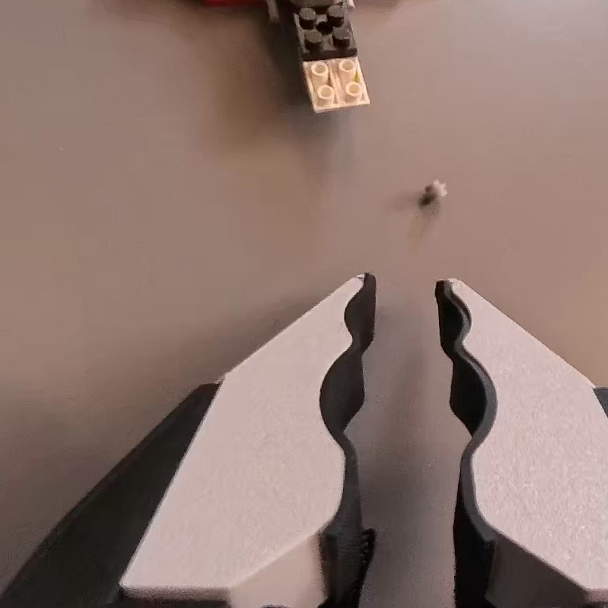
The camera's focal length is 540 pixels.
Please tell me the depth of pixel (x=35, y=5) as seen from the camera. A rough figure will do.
19 cm

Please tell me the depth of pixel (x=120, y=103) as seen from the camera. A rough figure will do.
18 cm

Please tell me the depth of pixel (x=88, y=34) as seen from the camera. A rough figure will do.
19 cm

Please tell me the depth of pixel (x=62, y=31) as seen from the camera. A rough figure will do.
19 cm

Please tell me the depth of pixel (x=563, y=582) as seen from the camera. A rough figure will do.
6 cm

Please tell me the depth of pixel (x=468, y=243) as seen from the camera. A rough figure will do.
16 cm

